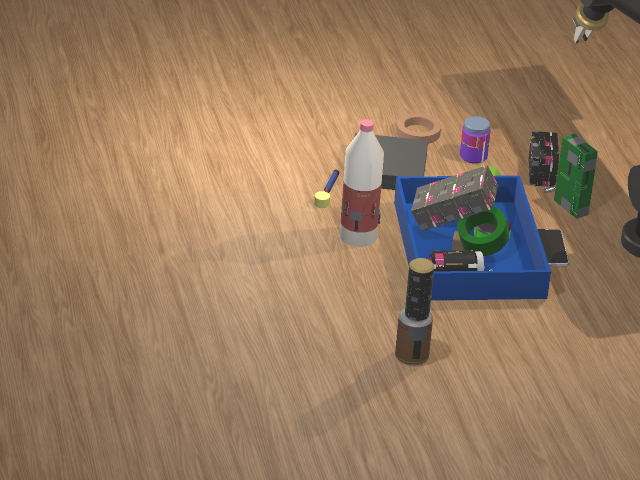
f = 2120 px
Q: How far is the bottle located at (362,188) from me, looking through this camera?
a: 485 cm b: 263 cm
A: a: 485 cm
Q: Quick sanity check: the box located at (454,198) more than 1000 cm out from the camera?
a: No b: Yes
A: a: No
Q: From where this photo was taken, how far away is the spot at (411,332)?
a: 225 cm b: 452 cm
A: b: 452 cm
